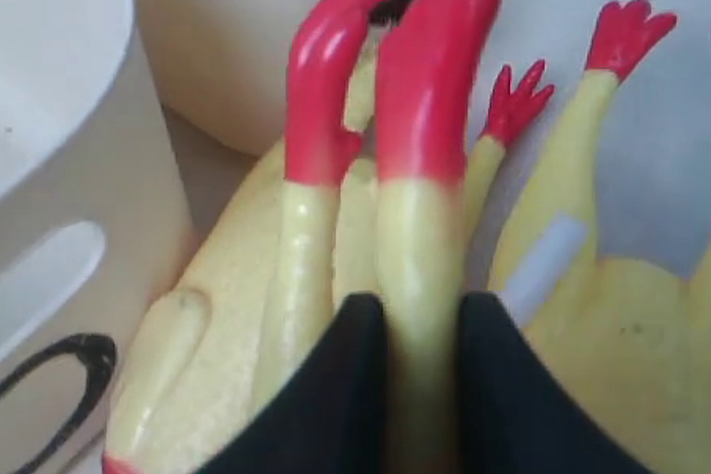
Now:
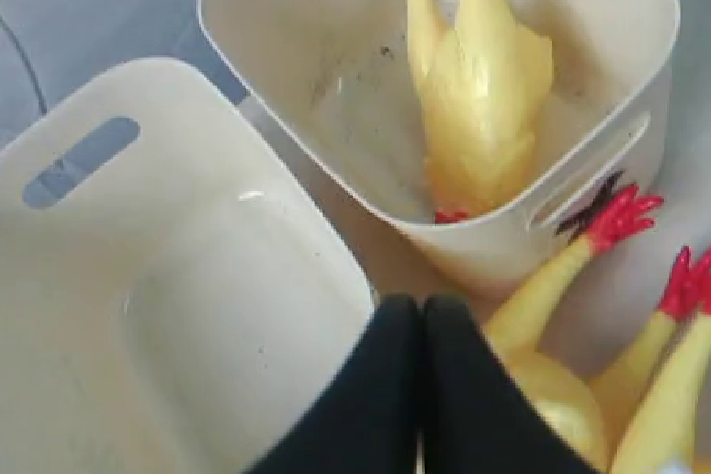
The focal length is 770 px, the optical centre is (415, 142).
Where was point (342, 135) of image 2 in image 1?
out of view
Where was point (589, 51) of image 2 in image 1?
out of view
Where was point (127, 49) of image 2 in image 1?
out of view
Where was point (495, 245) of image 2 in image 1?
out of view
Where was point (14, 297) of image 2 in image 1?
out of view
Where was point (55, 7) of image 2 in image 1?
out of view
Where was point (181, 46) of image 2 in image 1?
out of view
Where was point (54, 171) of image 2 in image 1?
out of view
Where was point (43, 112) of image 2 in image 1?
out of view
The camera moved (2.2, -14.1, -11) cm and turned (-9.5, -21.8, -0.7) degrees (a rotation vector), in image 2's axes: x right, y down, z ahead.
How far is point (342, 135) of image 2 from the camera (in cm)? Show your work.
Same point in image 1: out of view, so can't triangulate
Depth by eye ~ 52.1 cm
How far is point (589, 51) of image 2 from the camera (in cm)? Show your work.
Same point in image 1: out of view, so can't triangulate
Depth by eye ~ 45.8 cm
